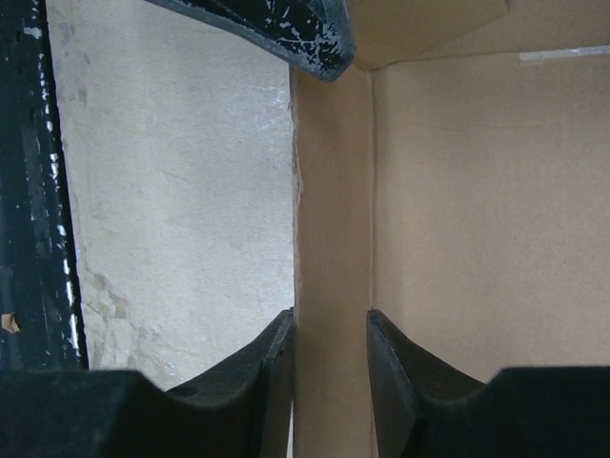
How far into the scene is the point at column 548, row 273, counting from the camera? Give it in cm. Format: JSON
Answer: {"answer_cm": 15.4}
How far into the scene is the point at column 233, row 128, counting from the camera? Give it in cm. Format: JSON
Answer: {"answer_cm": 20.3}
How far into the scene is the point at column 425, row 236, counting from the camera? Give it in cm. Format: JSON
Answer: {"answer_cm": 17.0}
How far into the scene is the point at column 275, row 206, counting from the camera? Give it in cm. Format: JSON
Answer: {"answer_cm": 19.6}
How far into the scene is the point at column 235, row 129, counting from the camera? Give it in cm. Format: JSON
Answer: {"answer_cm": 20.2}
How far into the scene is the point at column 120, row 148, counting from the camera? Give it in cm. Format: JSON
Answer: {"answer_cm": 22.6}
